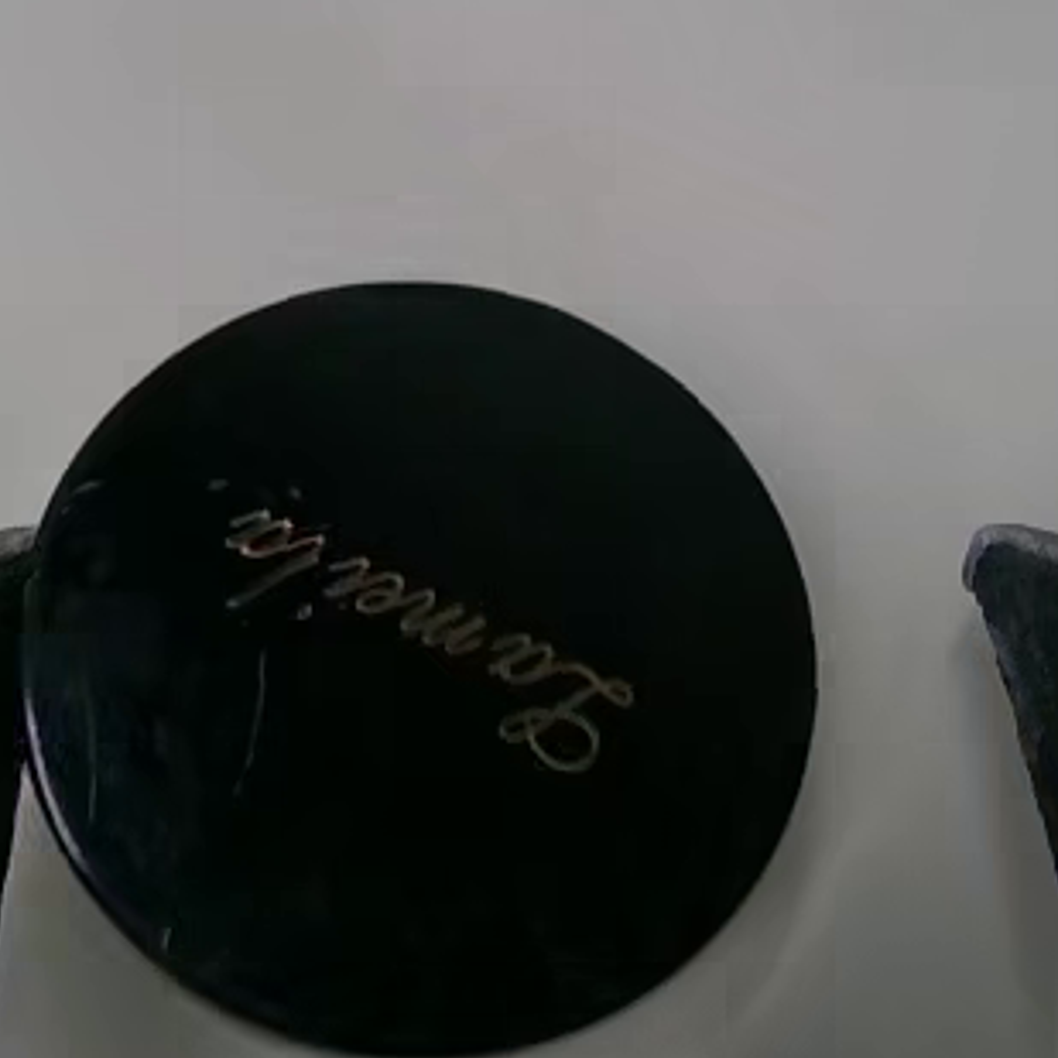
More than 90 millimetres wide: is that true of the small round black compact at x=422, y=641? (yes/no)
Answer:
no
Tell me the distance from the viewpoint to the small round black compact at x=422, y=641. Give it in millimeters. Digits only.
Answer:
85
